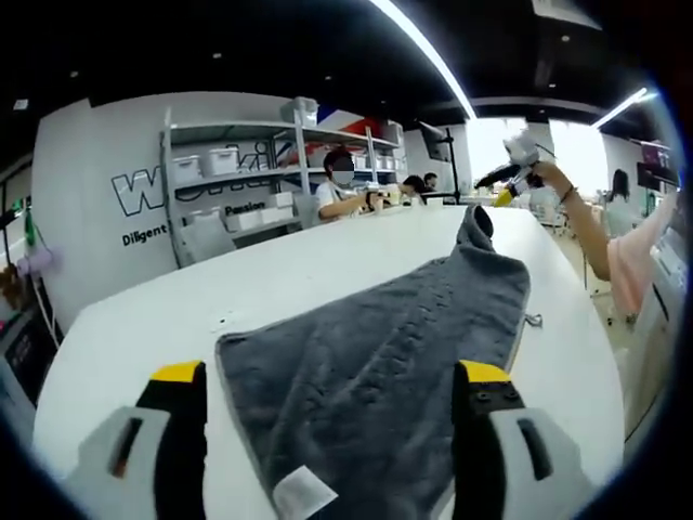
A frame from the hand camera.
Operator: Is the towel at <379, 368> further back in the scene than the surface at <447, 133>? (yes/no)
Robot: No.
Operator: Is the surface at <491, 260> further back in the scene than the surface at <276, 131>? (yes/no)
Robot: No.
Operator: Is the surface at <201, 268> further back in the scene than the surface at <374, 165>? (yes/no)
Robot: No.
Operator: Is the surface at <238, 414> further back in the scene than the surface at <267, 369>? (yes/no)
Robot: No.
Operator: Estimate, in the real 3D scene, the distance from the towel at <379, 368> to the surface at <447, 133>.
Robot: Roughly 2259 millimeters.
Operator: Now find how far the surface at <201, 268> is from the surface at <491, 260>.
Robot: Roughly 944 millimeters.
